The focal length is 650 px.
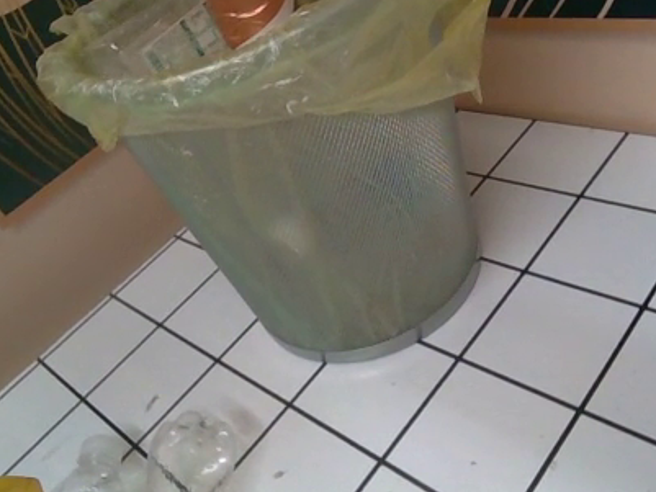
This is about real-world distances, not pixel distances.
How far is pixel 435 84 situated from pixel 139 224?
0.532 metres

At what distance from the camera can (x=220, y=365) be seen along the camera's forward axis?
1.907ft

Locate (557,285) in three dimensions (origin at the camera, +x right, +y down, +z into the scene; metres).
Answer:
(0.184, 0.032, 0.510)

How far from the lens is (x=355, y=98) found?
1.188 ft

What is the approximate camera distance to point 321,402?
1.668 ft

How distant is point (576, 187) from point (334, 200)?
11.08 inches

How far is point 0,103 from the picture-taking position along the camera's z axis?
0.682 metres

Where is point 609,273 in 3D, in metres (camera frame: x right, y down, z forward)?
(0.222, 0.022, 0.501)

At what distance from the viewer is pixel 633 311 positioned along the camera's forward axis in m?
0.467

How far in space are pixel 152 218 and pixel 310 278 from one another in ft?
1.401

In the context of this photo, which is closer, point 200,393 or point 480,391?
point 480,391

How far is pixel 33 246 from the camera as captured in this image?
734 millimetres

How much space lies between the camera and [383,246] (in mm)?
450

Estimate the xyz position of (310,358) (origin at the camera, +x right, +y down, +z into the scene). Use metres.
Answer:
(-0.015, 0.095, 0.543)

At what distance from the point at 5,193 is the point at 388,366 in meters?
0.464

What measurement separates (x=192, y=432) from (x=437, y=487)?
0.195 meters

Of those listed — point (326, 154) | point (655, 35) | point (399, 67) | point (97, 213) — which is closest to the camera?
point (399, 67)

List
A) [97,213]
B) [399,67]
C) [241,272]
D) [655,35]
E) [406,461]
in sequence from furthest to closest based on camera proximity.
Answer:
1. [97,213]
2. [655,35]
3. [241,272]
4. [406,461]
5. [399,67]

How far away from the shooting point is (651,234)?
513 millimetres

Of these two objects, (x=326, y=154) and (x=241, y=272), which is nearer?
(x=326, y=154)

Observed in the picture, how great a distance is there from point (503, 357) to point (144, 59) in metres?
0.350

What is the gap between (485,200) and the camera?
0.617 m

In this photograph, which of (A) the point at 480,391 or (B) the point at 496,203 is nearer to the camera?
(A) the point at 480,391
